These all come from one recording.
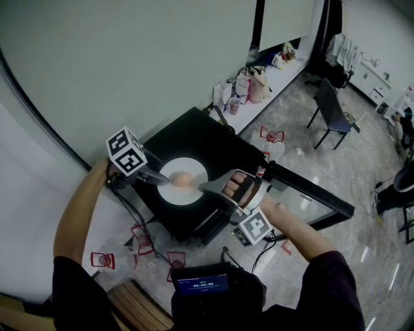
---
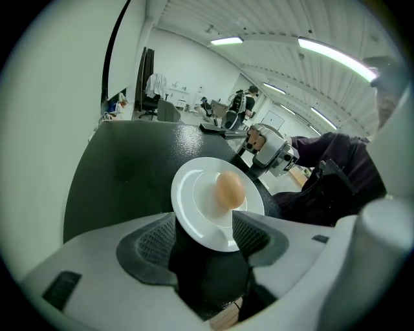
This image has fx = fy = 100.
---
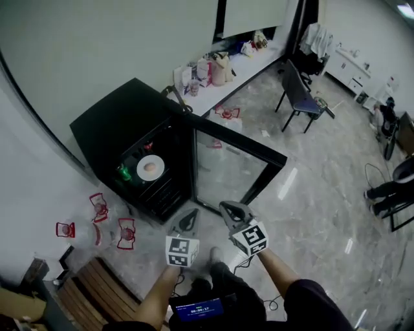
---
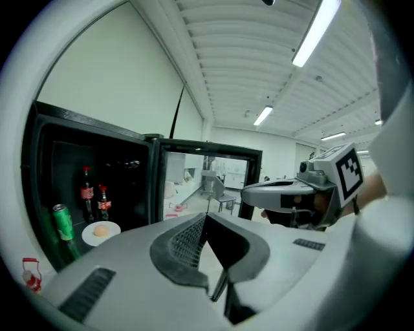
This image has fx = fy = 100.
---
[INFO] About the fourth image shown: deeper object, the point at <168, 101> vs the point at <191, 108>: the point at <191, 108>
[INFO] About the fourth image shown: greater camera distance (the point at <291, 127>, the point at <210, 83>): the point at <291, 127>
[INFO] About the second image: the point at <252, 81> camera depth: 161.6 inches
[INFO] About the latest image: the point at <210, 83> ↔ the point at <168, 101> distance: 53.4 inches
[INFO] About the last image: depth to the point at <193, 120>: 101.4 inches
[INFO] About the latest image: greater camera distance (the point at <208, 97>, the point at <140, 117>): the point at <208, 97>
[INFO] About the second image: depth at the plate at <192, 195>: 5.6 inches
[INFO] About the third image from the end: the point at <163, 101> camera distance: 48.6 inches
